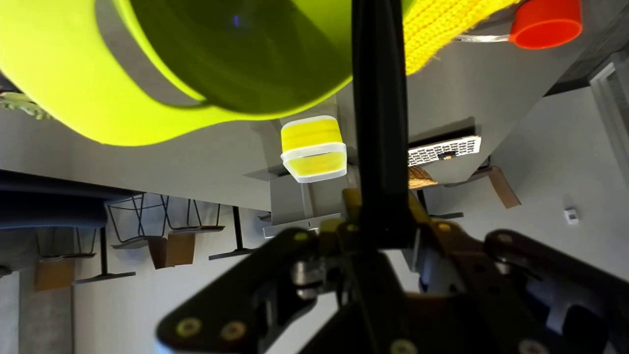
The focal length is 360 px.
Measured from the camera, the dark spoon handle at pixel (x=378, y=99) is 12 centimeters away.
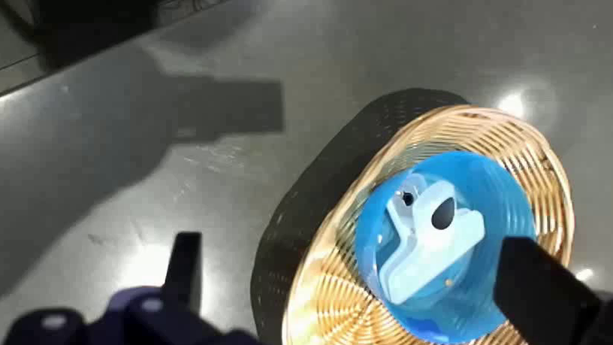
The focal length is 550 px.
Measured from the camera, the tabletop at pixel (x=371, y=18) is 39 centimeters away.
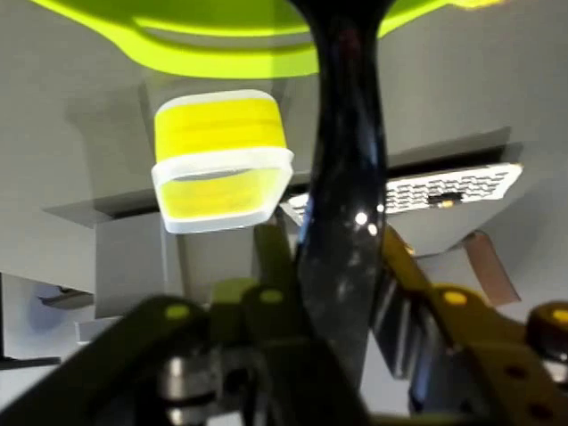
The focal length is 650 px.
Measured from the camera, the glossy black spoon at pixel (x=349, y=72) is 14 centimeters away.
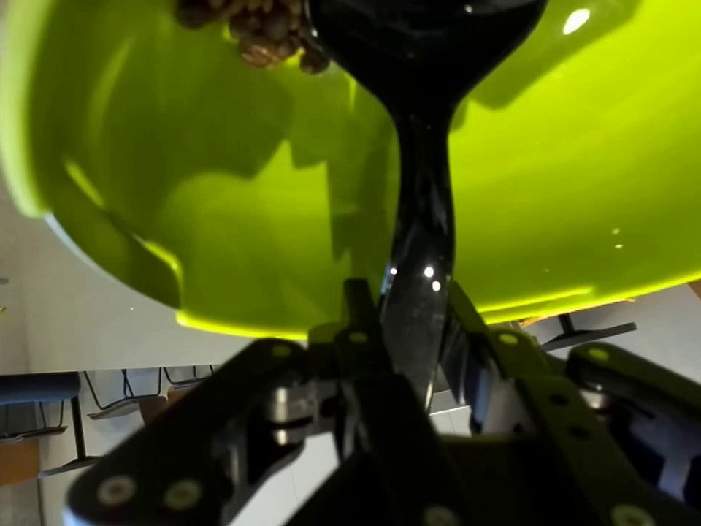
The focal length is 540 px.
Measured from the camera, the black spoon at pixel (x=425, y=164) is 13 centimeters away.
